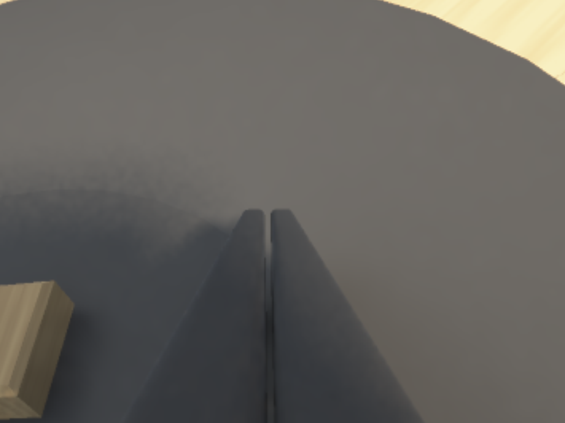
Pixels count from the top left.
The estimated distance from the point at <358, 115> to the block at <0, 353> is 77 mm.
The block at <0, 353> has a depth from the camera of 116 mm.
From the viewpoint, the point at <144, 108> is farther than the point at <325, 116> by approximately 21 mm.
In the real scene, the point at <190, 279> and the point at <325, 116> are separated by 41 mm, point to point.
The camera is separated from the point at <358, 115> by 133 mm.
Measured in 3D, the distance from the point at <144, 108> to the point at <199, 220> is 35 mm.
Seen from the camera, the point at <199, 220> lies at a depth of 140 mm.
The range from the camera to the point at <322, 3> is 148 mm.
